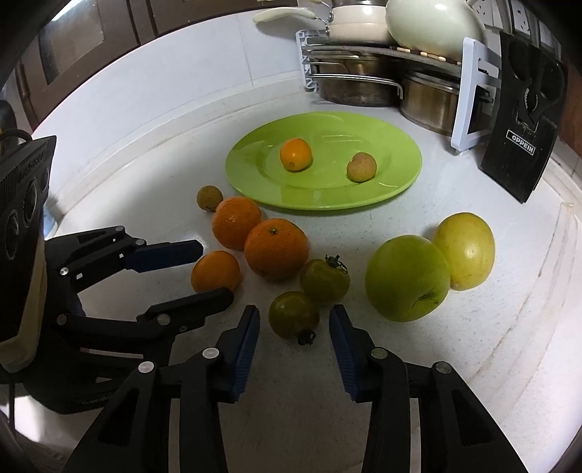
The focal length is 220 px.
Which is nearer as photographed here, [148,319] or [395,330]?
[148,319]

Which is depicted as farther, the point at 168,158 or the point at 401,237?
the point at 168,158

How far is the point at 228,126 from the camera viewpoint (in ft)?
1.21

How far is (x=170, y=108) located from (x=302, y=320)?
20.11 inches

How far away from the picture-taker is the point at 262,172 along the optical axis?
227 mm

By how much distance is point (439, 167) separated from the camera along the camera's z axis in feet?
0.70

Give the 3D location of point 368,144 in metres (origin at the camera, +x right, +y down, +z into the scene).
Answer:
(0.091, -0.131, 0.245)

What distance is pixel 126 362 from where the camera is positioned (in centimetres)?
6.7

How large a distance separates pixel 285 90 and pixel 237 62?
13.7 centimetres

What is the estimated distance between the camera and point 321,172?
21.9cm

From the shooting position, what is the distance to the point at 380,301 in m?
0.11

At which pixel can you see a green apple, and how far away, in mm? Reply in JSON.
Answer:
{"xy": [407, 277], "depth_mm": 98}

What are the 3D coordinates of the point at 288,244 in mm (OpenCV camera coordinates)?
(-4, -4, 135)

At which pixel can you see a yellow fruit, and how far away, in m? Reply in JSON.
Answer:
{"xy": [465, 250], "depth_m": 0.103}

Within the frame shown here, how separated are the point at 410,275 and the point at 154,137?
0.53m

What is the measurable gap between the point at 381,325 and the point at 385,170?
0.15 meters

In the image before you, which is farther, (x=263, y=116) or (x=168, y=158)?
(x=263, y=116)

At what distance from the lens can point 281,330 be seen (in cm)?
11.7

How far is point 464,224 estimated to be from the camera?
107mm
